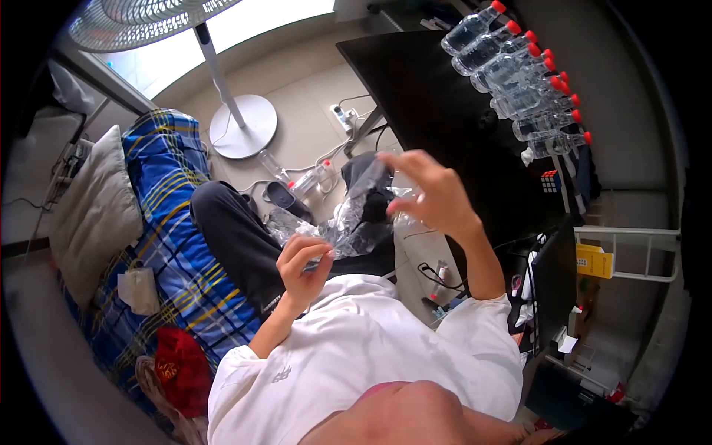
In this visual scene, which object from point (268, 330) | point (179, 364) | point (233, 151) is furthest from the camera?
point (233, 151)

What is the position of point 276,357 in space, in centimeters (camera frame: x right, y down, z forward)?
(-13.7, 22.6, 36.9)

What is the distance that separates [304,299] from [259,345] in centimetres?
16.7

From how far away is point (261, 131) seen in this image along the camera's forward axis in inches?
37.99

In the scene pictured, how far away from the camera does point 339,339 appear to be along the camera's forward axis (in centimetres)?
41.1

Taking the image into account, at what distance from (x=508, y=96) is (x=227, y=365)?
937mm

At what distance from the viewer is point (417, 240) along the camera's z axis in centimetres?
122.2

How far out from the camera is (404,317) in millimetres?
507

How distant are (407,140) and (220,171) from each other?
91.1cm

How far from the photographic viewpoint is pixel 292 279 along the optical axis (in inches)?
12.95

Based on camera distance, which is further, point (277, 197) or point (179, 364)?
point (277, 197)

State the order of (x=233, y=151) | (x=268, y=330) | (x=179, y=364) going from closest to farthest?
(x=268, y=330) < (x=179, y=364) < (x=233, y=151)

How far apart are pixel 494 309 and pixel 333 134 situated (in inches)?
41.23

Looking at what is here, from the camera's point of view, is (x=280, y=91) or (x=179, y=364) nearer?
(x=179, y=364)

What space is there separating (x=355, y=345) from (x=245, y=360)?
22.1cm

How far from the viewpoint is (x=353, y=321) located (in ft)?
1.506

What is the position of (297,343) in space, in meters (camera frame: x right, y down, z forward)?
(-0.104, 0.214, 0.413)

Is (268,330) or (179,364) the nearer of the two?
(268,330)

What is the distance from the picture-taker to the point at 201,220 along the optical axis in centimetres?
45.0

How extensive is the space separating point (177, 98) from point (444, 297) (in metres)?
2.196

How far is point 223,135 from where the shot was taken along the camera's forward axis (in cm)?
89.7

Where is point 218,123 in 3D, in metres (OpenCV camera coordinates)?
(-0.640, -0.556, 0.880)

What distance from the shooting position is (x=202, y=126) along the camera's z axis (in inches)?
52.40
